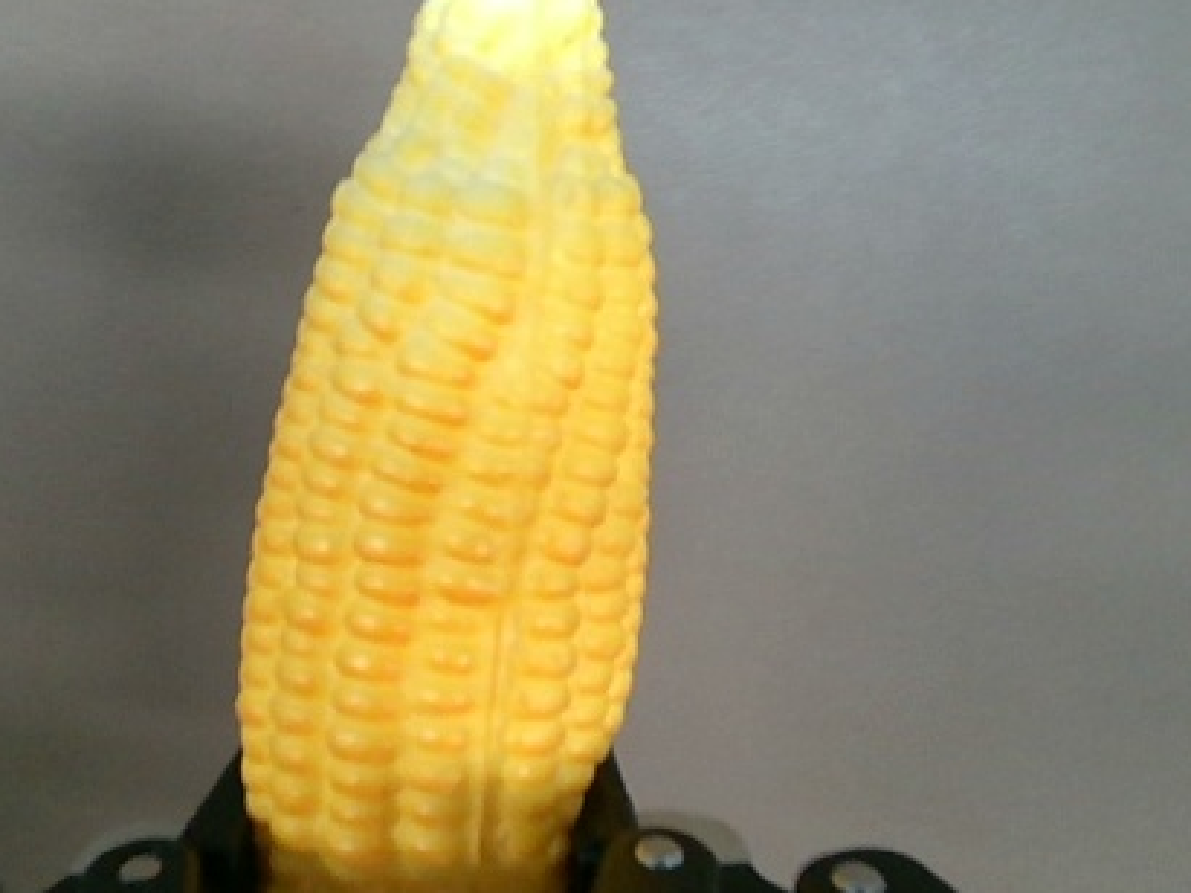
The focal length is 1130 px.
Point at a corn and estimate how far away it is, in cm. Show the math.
Position in the image: (450, 537)
Opposite edges: (275, 448), (646, 490)
Size in the image = sqrt((646 - 275)**2 + (490 - 448)**2) = 373 px
Physical size ~ 4.0 cm
Depth = focal length * physical size / size in the image = 1130 * 4.0 / 373 = 12.1 cm
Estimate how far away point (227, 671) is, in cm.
33.0
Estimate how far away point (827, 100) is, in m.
0.296
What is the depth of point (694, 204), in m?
0.301
